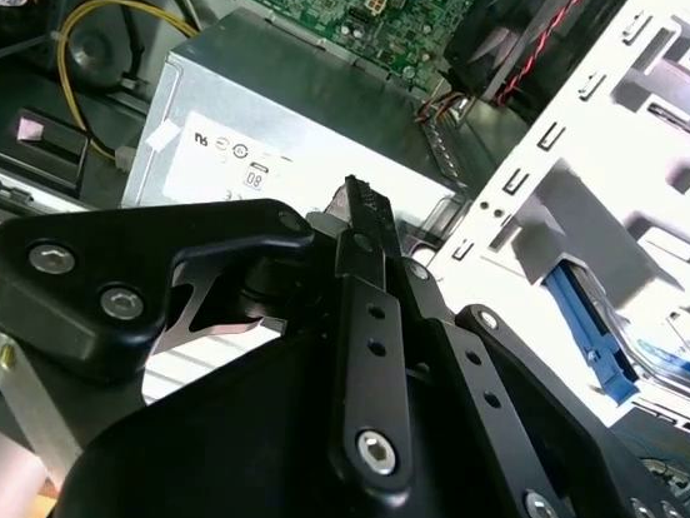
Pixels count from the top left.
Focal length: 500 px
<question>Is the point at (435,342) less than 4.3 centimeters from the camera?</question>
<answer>no</answer>
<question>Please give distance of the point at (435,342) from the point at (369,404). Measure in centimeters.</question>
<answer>Just about 3.2 centimeters.</answer>
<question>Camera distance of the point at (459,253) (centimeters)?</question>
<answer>22.3 centimeters from the camera.</answer>
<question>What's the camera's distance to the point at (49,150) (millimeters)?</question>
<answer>Maybe 213 millimeters.</answer>
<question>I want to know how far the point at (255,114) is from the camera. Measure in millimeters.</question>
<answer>Approximately 201 millimeters.</answer>
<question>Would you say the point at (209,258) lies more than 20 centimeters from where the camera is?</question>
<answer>no</answer>
